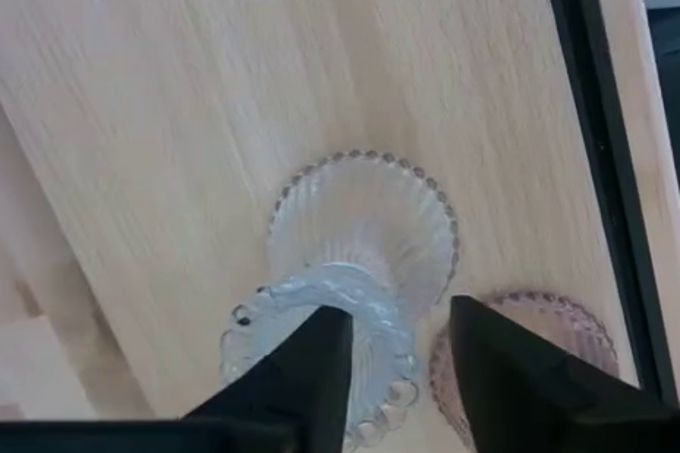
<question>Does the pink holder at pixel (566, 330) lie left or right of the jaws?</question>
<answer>Right.</answer>
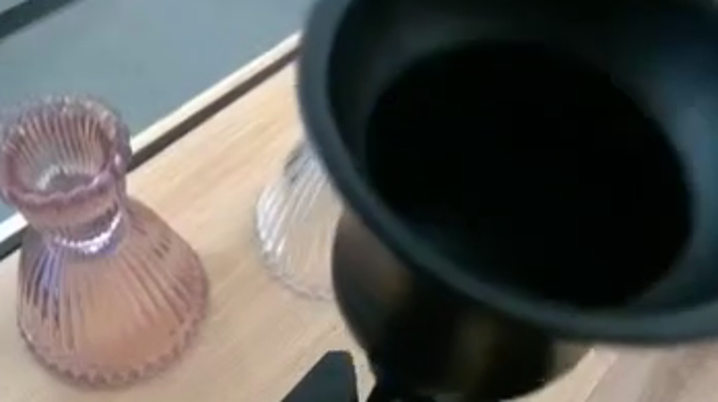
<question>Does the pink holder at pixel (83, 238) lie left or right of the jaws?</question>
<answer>Left.</answer>
